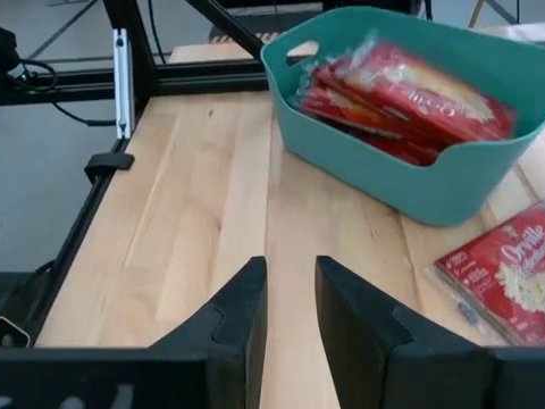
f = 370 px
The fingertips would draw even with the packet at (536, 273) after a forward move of 6.7 in.
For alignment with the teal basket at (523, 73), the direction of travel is right.
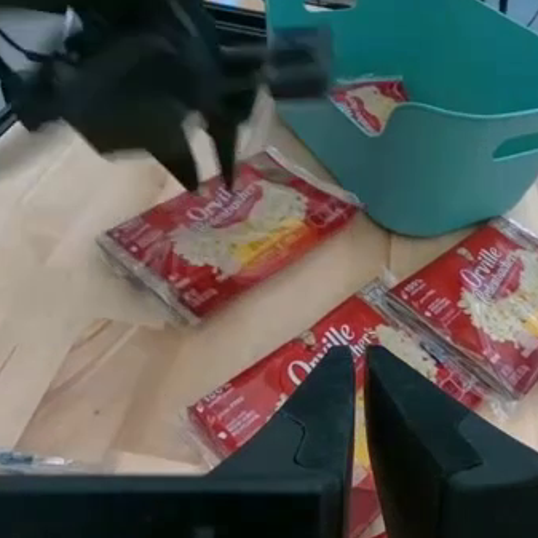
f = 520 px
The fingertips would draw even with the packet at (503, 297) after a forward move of 9.2 in.
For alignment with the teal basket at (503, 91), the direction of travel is right.
